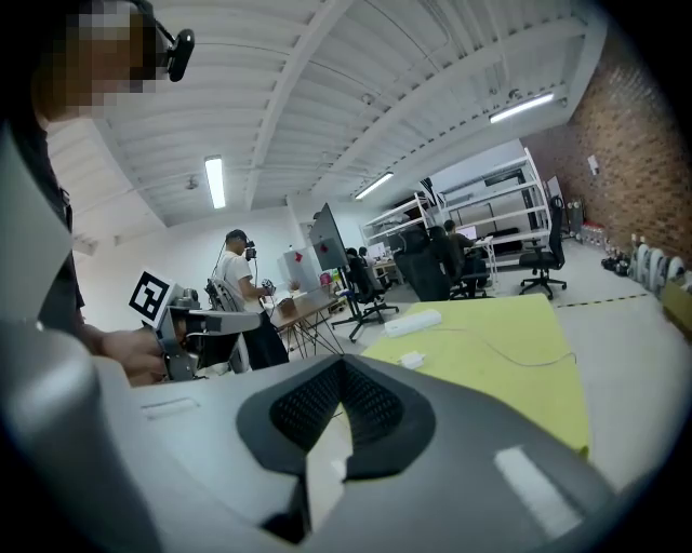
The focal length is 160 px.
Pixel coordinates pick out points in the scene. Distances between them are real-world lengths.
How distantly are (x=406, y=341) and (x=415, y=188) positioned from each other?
537.0 cm

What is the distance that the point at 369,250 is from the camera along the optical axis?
4.266m

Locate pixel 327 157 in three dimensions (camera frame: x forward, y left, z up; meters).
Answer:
(2.519, 0.317, 2.045)

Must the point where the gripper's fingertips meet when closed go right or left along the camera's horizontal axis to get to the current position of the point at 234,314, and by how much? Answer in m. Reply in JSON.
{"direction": "left", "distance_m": 0.147}

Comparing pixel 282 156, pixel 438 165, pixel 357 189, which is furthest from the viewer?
pixel 357 189

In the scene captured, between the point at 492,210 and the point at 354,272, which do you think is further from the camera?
the point at 492,210

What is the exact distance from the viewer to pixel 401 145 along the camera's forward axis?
2.622 metres

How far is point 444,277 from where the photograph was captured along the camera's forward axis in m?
1.290

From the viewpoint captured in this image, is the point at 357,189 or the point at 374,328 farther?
the point at 357,189

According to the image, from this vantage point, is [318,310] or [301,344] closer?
[318,310]

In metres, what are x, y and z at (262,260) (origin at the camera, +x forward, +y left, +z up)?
(3.026, 1.640, 0.240)

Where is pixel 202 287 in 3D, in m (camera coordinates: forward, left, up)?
(2.322, 2.491, -0.262)

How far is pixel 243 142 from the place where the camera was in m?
1.506

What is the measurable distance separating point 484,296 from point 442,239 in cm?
102.9

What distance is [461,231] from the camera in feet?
7.384

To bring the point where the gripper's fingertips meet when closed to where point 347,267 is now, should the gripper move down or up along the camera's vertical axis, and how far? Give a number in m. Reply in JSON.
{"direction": "up", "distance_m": 0.133}

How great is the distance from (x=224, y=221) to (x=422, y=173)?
4445 millimetres

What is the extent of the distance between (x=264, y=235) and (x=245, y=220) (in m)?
0.489

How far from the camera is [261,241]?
305.1 cm

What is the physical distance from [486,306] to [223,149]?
2.830 m

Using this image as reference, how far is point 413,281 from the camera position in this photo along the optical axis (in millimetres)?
1122

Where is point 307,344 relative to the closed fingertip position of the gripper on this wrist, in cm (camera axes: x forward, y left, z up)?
(224.6, 56.7, -103.9)

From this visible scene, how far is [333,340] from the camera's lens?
222.6cm

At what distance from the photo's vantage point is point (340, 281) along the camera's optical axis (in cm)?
316.3

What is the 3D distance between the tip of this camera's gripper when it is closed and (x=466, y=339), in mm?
508

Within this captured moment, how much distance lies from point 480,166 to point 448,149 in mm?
2193

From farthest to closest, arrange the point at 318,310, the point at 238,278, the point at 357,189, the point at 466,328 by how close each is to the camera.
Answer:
1. the point at 357,189
2. the point at 318,310
3. the point at 238,278
4. the point at 466,328
